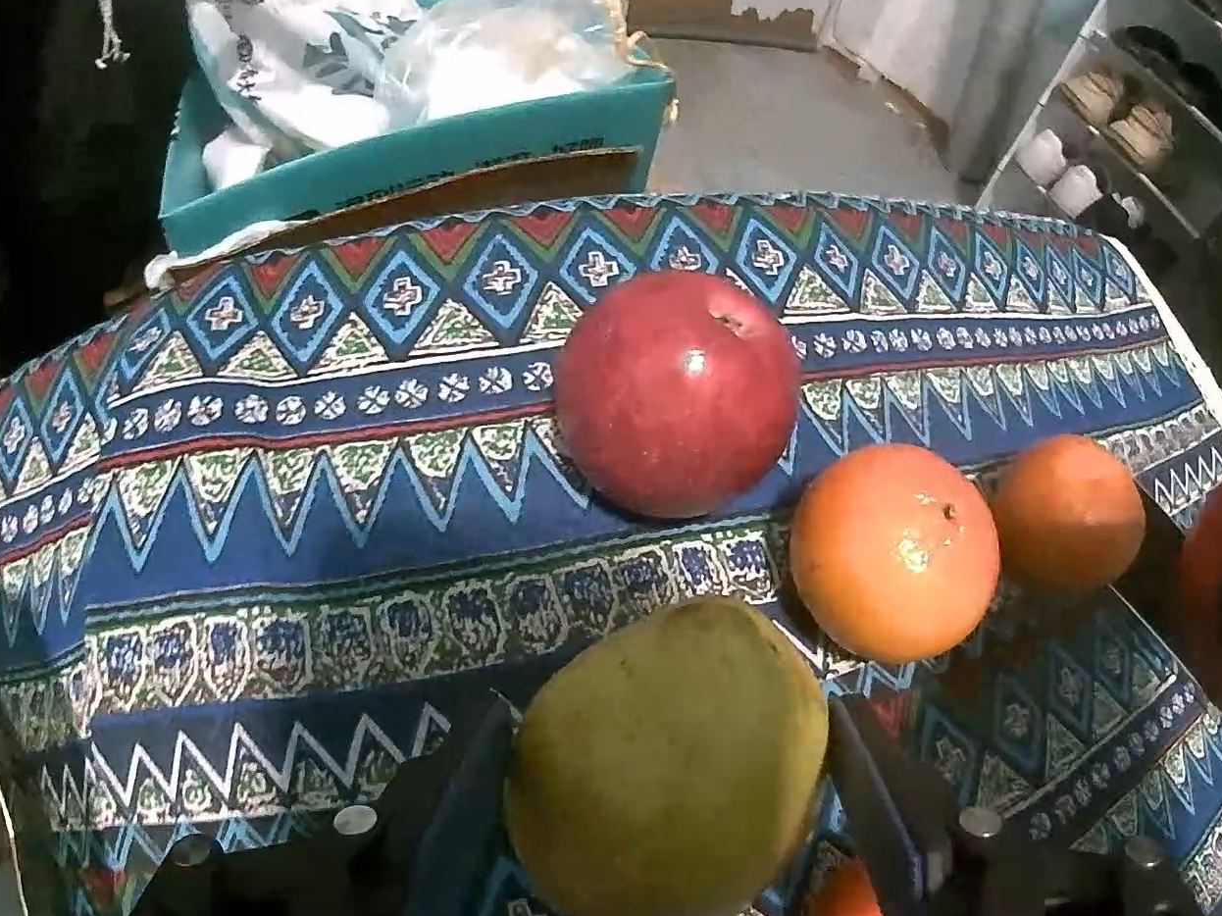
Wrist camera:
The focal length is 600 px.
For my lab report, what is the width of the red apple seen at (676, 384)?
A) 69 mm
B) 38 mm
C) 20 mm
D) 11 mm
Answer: A) 69 mm
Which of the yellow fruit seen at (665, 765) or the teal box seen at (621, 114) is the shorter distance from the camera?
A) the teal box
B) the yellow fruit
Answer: B) the yellow fruit
